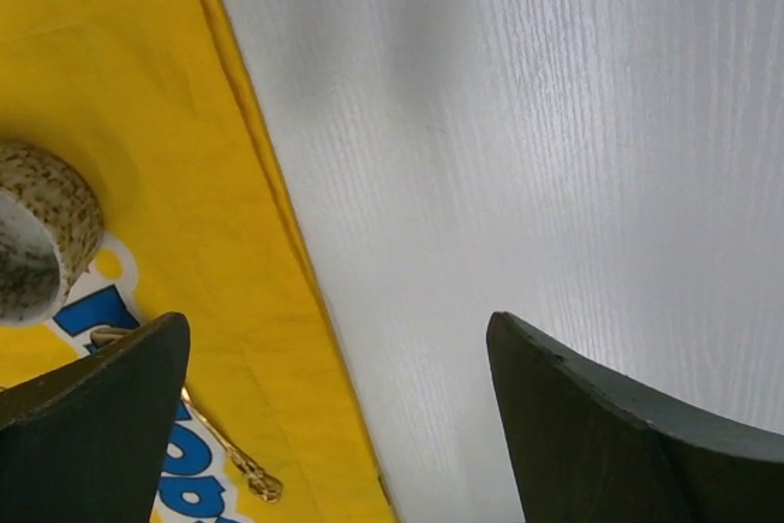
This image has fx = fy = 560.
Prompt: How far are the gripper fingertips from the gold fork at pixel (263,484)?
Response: 0.229 meters

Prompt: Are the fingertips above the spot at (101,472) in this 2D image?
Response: yes

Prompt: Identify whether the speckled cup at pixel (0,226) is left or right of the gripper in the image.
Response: left

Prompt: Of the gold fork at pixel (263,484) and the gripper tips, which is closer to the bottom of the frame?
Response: the gold fork at pixel (263,484)

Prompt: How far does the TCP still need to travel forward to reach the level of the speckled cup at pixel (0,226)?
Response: 0.085 meters

